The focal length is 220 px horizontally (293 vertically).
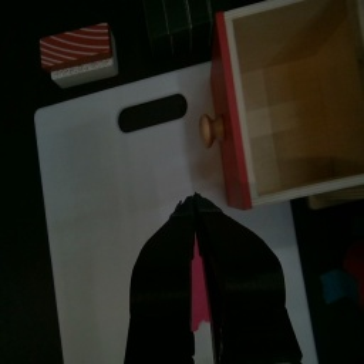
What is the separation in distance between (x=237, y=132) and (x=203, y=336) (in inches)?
6.92

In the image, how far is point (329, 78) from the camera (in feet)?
0.752

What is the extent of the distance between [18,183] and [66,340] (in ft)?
0.488

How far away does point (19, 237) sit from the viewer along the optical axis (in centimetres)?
26.0

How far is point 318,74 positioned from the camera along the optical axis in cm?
24.4

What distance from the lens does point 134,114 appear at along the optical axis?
0.262m

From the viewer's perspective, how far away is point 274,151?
0.810ft

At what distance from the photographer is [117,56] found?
270mm

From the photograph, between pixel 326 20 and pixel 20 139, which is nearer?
pixel 326 20

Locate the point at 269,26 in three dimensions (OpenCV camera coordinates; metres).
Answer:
(0.074, -0.099, 0.187)

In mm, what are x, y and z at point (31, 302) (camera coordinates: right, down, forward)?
(-174, 105, 256)

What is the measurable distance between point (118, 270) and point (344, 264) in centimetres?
25.3

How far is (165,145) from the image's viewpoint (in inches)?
10.22

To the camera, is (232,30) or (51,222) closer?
(232,30)

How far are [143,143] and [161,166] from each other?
31mm

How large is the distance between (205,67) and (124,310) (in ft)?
0.754

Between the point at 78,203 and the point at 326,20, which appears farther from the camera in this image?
the point at 78,203

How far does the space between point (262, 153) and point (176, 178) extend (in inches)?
3.86

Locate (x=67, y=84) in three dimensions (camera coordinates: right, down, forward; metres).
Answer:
(-0.137, -0.088, 0.265)

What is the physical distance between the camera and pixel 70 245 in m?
0.257

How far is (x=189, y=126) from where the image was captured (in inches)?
10.22
